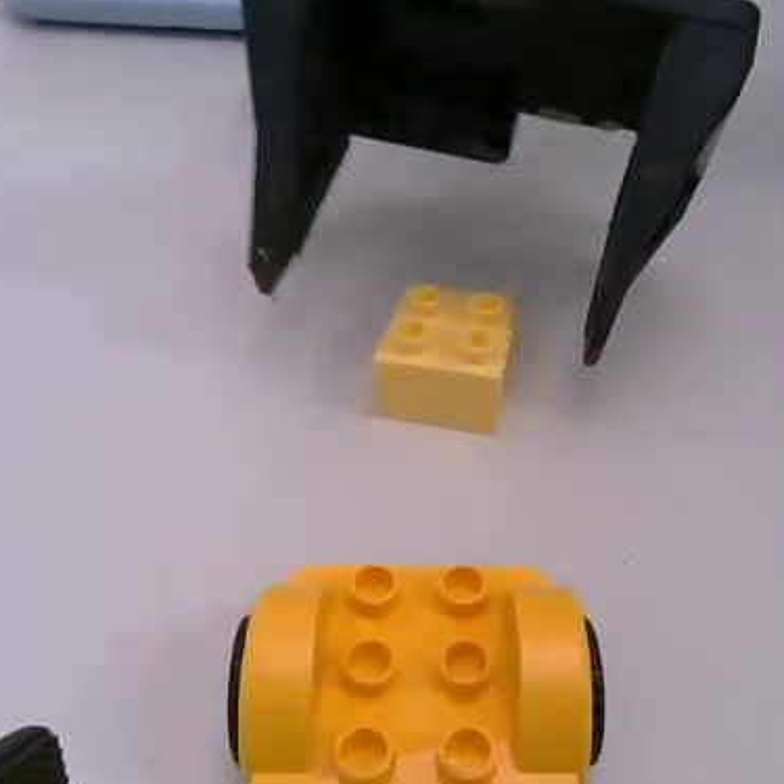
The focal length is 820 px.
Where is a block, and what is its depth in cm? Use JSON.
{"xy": [444, 362], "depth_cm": 20.2}
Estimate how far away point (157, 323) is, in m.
0.242
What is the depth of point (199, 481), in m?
0.198
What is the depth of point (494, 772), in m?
0.128
